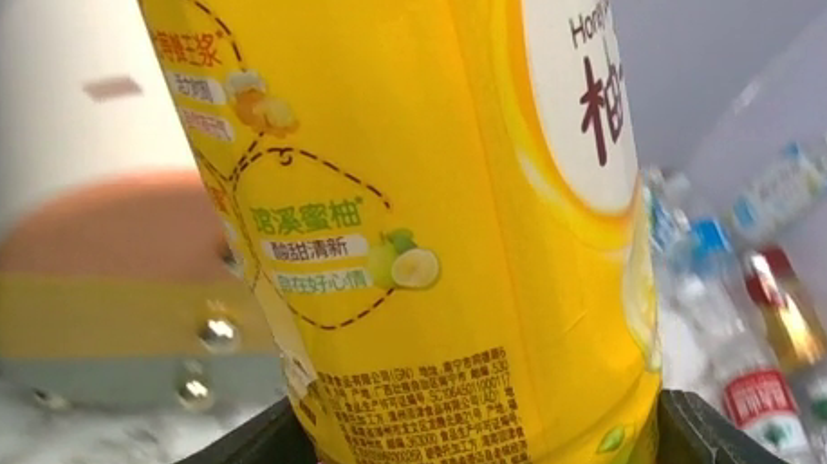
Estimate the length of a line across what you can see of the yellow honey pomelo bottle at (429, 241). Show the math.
True span ~ 5.5 cm
Opposite edges: (249, 279), (639, 198)
Span in pixels = sqrt((639 - 249)**2 + (279 - 198)**2) = 398 px
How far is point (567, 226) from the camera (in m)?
0.102
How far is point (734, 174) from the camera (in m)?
0.960
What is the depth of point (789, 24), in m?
0.833
